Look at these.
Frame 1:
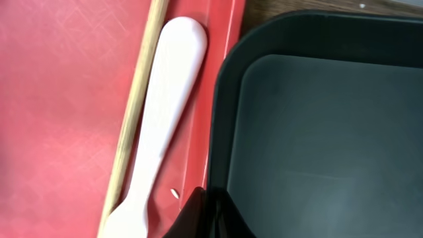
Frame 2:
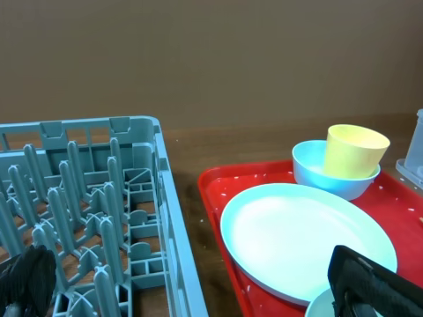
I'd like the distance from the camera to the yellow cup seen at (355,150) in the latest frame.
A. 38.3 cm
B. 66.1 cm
A
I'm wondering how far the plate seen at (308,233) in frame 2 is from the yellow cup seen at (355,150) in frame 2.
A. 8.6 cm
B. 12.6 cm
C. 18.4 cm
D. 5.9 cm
B
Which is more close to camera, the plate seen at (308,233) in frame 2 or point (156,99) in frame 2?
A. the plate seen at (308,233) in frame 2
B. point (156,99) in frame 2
A
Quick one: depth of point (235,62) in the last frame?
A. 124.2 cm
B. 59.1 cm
B
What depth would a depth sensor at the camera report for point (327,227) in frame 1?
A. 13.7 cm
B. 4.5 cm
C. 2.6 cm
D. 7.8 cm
A
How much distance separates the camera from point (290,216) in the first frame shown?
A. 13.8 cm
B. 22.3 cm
A
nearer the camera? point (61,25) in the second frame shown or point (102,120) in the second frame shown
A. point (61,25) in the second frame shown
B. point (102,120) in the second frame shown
B
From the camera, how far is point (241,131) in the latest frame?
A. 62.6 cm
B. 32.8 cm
A
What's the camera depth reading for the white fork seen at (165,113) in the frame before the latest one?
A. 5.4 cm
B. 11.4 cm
B
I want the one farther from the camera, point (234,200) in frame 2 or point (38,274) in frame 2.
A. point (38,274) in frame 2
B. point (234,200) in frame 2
B
